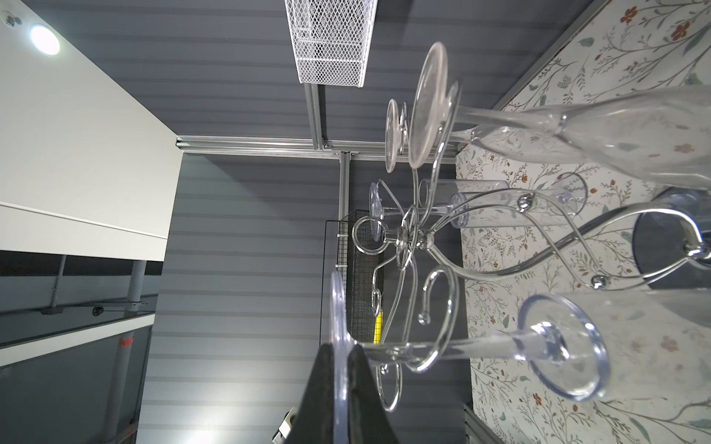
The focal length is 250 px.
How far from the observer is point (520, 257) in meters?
0.521

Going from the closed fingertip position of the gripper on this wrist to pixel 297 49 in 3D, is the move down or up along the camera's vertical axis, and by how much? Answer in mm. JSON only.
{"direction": "up", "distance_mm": 271}

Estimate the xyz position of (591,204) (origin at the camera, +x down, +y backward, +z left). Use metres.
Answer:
(-0.017, -0.378, -0.380)

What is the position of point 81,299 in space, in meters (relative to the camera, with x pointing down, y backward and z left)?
(0.675, -2.142, 2.250)

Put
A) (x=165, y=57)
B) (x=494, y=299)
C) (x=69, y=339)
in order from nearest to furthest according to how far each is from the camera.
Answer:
(x=165, y=57) → (x=494, y=299) → (x=69, y=339)

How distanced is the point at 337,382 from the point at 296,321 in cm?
74.9

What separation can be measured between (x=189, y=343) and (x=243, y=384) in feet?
0.647

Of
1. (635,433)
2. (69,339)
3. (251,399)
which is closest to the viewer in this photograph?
(635,433)

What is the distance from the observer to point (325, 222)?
826 mm

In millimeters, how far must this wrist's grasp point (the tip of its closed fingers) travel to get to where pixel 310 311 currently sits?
716

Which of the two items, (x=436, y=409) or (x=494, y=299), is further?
(x=436, y=409)

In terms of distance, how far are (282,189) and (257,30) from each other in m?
0.452

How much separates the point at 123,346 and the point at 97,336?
1.472 ft

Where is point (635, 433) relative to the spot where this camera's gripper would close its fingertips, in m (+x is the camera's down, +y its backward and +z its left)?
(0.207, -0.222, -0.374)

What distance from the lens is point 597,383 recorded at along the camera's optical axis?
0.099 meters

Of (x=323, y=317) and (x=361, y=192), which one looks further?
(x=361, y=192)

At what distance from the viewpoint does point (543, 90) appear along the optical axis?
1.547ft

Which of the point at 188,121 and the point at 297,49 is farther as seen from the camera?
the point at 188,121

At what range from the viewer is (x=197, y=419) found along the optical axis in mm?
697

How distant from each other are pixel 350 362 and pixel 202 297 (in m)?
0.831

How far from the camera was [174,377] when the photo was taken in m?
0.716

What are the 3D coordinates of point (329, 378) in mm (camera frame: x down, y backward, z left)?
(42, -69, 4)

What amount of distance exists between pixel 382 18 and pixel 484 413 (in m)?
0.867

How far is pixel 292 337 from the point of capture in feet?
2.464

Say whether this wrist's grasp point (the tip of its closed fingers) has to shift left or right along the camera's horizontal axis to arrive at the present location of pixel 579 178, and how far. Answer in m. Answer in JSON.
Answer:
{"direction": "right", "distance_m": 0.379}

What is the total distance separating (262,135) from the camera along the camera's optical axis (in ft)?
2.725

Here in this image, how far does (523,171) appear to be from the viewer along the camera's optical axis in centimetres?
51.8
